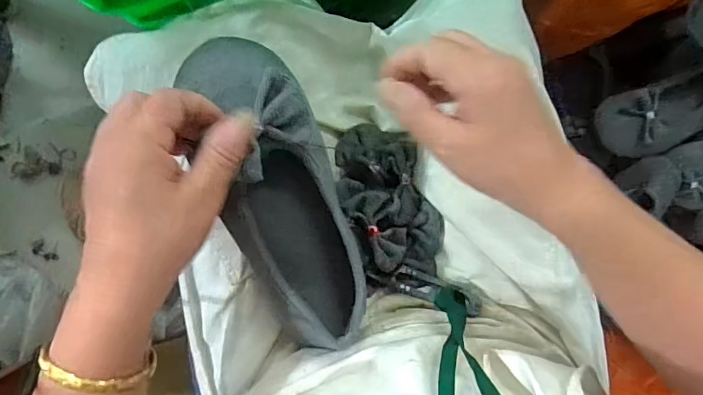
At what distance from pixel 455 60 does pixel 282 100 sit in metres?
0.11

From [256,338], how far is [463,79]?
259 millimetres

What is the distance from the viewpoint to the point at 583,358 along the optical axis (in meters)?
0.39

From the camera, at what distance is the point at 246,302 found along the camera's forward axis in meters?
0.38

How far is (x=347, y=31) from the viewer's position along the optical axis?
416 millimetres

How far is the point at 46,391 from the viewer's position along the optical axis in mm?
249

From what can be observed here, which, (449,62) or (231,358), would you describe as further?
(231,358)

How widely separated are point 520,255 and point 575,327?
0.250 ft

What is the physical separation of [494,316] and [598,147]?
1.380ft

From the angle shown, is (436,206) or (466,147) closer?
(466,147)

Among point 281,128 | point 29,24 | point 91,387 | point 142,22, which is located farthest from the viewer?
point 29,24

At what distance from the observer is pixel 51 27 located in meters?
0.81

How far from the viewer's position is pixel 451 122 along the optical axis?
274mm

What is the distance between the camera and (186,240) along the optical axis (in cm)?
26.2

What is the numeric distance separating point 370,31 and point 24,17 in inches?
26.88

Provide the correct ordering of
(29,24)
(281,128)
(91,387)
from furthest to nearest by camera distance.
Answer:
(29,24) → (281,128) → (91,387)

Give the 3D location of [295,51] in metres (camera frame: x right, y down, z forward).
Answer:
(-0.045, -0.116, 0.370)

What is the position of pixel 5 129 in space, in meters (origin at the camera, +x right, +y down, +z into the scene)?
(-0.585, -0.115, 0.789)

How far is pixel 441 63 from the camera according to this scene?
10.66 inches

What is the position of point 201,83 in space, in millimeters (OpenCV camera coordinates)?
(-101, -77, 316)

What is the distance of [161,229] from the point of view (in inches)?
9.94

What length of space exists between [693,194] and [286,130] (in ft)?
2.04

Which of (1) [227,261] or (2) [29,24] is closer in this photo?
(1) [227,261]
